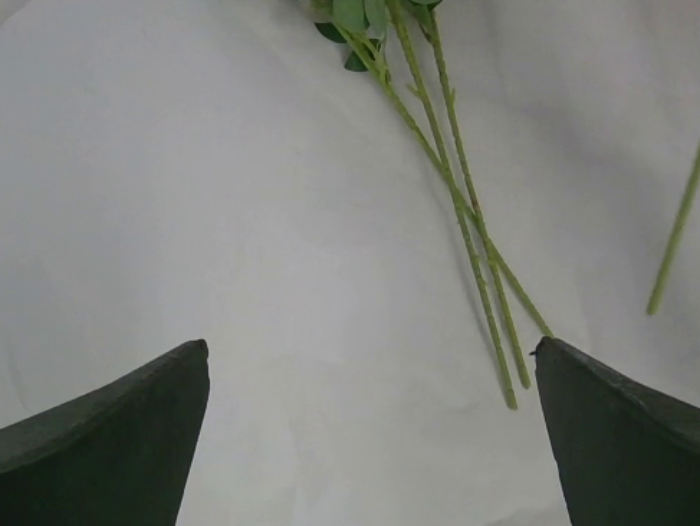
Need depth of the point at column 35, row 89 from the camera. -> 33 cm
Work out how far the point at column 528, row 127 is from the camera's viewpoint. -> 43 cm
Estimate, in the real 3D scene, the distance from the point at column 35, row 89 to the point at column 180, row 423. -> 28 cm
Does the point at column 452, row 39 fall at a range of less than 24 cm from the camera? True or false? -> false
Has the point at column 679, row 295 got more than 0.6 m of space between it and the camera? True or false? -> false
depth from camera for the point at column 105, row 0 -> 35 cm
